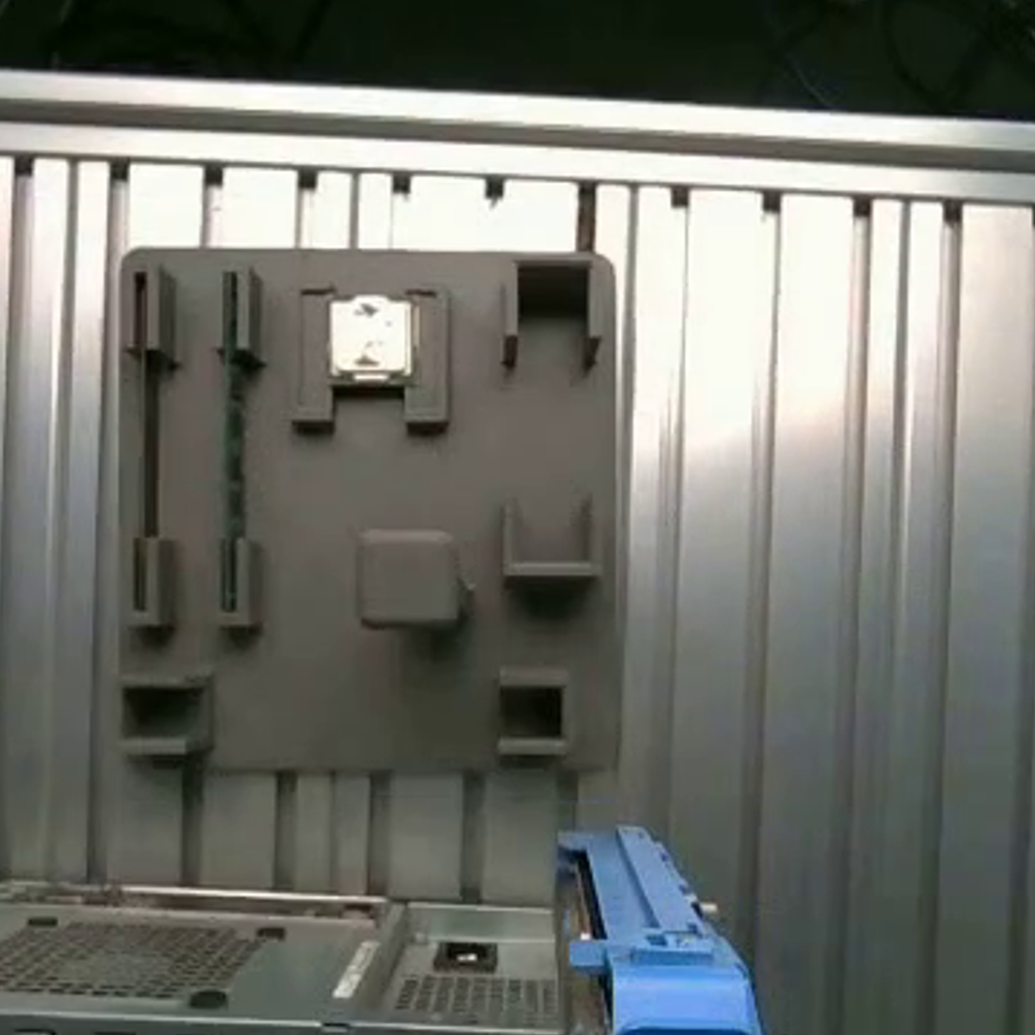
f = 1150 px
Determine the physical width of the grey plastic holder plate at (374, 435). Answer in centimetres. 20.2 centimetres
